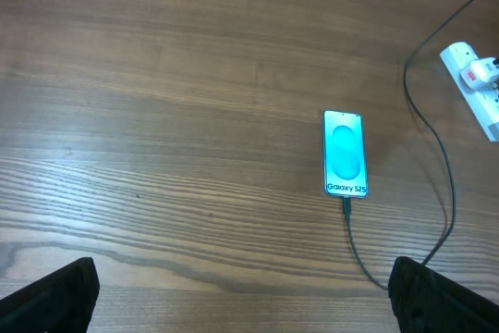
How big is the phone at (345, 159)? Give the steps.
Physical size ≈ 14.4 cm
Edge pixels: (344, 112), (346, 196)
Apparent size = √((346 − 344)² + (196 − 112)²) = 84 px
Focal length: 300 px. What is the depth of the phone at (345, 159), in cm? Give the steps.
Distance = focal length × physical size ÷ apparent size = 300 × 14.4 ÷ 84 = 51.4 cm
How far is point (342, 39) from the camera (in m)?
0.569
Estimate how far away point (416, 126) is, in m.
0.535
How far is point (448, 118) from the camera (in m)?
0.553
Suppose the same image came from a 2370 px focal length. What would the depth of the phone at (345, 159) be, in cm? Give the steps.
Distance = focal length × physical size ÷ apparent size = 2370 × 14.4 ÷ 84 = 406.3 cm
